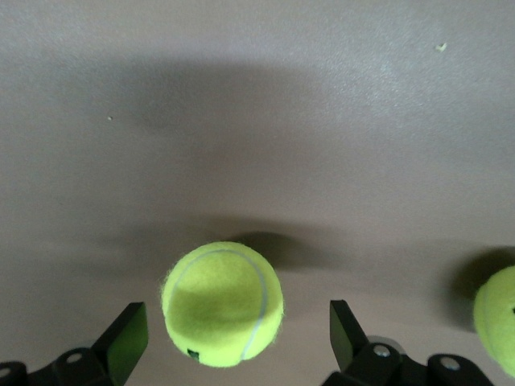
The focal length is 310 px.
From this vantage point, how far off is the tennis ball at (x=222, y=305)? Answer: Approximately 5.9 inches
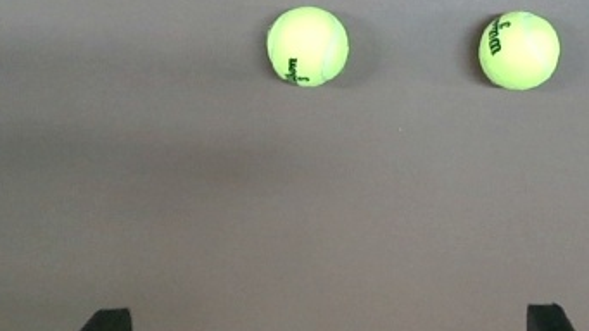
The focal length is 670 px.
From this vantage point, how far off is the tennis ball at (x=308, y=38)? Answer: Approximately 21.2 inches
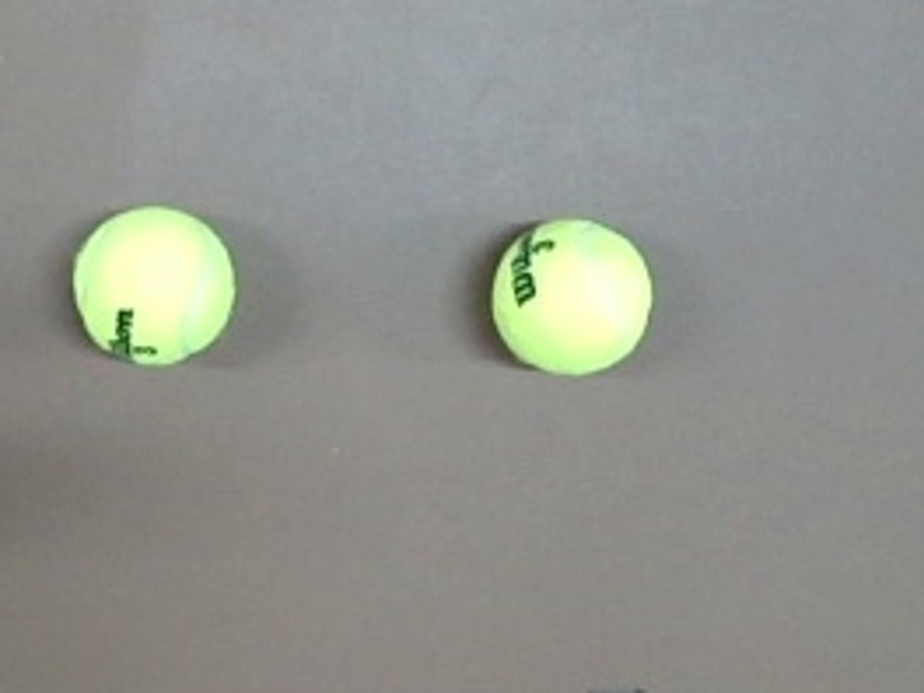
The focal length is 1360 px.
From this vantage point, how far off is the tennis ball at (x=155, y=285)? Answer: Approximately 21.7 inches
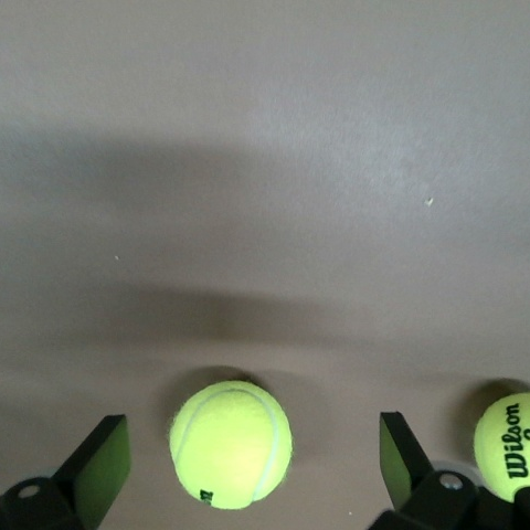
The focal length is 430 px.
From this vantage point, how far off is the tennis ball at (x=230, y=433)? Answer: Approximately 8.4 inches
